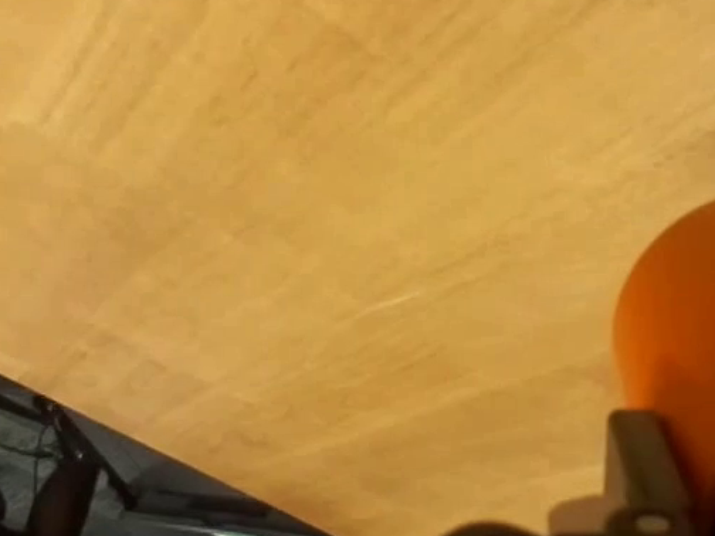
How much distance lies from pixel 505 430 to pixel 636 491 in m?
0.390

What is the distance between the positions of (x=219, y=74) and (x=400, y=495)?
369 mm

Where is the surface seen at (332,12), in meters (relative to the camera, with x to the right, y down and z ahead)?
(-0.006, -0.074, 0.314)

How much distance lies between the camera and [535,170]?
13.45 inches

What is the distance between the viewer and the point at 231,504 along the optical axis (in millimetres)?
2074

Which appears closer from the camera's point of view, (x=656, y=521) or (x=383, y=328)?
(x=656, y=521)

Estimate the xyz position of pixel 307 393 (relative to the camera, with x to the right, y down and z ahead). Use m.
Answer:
(-0.026, 0.068, 0.559)

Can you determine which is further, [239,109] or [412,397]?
[412,397]

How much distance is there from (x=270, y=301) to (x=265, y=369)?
0.256 ft

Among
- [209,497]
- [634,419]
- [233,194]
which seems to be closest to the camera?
[634,419]

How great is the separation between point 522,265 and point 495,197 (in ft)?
0.131

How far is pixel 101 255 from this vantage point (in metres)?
0.498

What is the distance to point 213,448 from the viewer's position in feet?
2.255

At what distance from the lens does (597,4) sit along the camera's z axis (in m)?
0.277

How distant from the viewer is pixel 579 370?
17.39 inches

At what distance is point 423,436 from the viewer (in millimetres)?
558

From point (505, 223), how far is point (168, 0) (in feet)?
0.435

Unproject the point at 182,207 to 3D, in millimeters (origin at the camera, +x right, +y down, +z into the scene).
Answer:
(-70, -24, 437)

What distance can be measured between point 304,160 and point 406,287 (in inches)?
3.07

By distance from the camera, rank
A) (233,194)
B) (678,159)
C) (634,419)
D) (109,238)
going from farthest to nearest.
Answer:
1. (109,238)
2. (233,194)
3. (678,159)
4. (634,419)

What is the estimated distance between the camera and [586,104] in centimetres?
30.8

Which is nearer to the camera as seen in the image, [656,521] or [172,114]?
[656,521]

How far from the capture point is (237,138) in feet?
1.252
